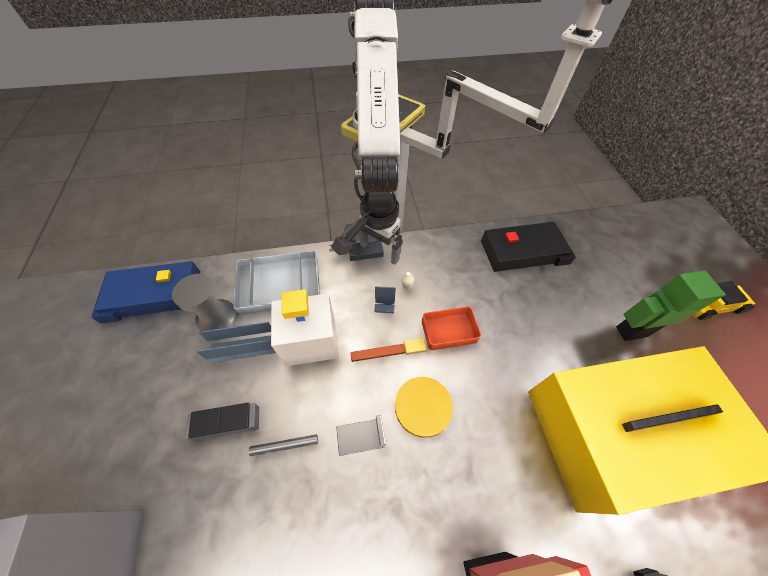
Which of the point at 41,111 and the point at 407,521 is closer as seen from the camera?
the point at 407,521

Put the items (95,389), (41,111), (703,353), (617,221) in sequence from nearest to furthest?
1. (703,353)
2. (95,389)
3. (617,221)
4. (41,111)

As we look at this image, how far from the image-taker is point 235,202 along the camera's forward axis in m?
2.287

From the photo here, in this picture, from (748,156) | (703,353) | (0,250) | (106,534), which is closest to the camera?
(106,534)

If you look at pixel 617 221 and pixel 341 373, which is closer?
pixel 341 373

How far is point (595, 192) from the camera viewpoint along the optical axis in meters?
2.389

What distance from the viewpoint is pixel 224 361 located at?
81.6 centimetres

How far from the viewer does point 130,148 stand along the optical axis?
2.586m

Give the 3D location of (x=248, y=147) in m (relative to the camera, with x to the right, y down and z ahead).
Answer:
(-1.057, -1.096, 2.613)

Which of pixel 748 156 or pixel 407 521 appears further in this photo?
pixel 748 156

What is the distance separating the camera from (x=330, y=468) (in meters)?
0.696

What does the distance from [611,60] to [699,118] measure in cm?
87.3

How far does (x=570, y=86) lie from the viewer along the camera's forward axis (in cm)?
317.6

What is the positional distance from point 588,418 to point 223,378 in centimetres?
78.0

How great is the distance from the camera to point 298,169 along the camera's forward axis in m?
2.480

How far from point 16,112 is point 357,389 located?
4.042 meters

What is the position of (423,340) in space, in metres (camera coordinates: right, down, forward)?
(0.098, 0.131, 0.834)

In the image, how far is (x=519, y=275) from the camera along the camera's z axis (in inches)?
38.00

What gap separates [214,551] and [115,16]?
5377 mm

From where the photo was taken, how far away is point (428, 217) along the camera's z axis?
2236mm

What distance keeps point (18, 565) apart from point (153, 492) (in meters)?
0.262

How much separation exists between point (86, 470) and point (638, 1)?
3514mm

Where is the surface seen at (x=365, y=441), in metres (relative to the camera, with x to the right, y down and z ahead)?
(-0.040, 0.331, 0.721)
